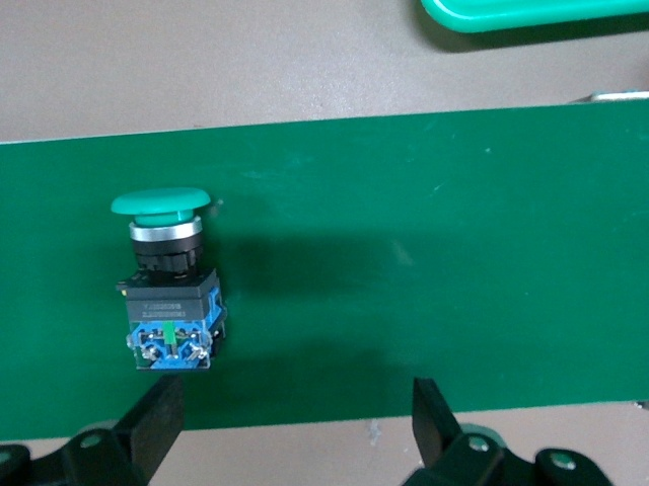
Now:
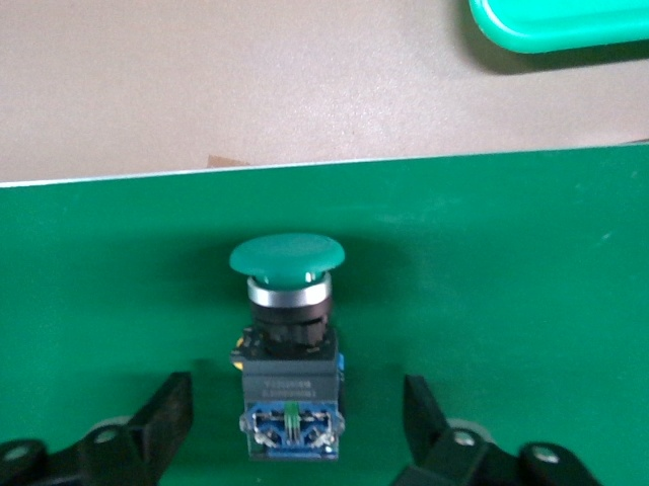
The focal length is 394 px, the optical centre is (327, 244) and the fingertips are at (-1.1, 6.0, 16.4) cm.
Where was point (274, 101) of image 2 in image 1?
[251, 76]
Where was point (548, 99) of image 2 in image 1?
[490, 74]
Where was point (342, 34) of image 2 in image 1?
[310, 17]
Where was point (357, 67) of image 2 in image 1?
[324, 46]
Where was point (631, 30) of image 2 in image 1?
[554, 13]
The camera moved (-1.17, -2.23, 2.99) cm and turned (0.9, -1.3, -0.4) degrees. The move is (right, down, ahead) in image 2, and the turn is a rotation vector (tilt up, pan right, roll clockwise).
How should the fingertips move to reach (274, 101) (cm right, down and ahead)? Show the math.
In image 1: (251, 76)
Lens distortion: small
With the camera's turn undone = (251, 76) rotated by (-0.9, 1.3, 0.4) degrees = (262, 83)
Shift in y = 83 - 101 = -18 px
Pixels from centre = 83 - 244 = -161 px
Depth = (focal length * move down - pixels from centre * move ahead) / shift = (394 * (-2.23) - (-161) * 2.99) / (-18) = (-878.62 - (-481.39)) / (-18) = -397.23 / (-18) = 22.1 cm
Right of the camera = (x - centre x) * depth / focal length = (274 - 327) * 22.1 / 394 = -3.0 cm
Down from the camera = (y - centre y) * depth / focal length = (101 - 244) * 22.1 / 394 = -8.0 cm
Offset = (right, down, depth) - fingertips = (-3.0, -8.0, 22.1) - (-1.1, 6.0, 16.4) = (-1.9, -14.0, 5.7) cm
Would closing now pinch that exact spot? no
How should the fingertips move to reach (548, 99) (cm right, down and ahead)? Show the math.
In image 1: (490, 74)
Lens distortion: small
With the camera's turn undone = (490, 74) rotated by (-0.9, 1.3, 0.4) degrees = (501, 81)
Shift in x = 501 - 548 = -47 px
Pixels from centre = 501 - 327 = 174 px
Depth = (focal length * move right - pixels from centre * move ahead) / shift = (394 * (-1.17) - 174 * 2.99) / (-47) = (-460.98 - 520.26) / (-47) = -981.24 / (-47) = 20.9 cm
Right of the camera ~ 11.9 cm
Down from the camera ~ -7.8 cm
Offset = (right, down, depth) - fingertips = (11.9, -7.8, 20.9) - (-1.1, 6.0, 16.4) = (13.0, -13.8, 4.5) cm
Would closing now pinch that exact spot? no
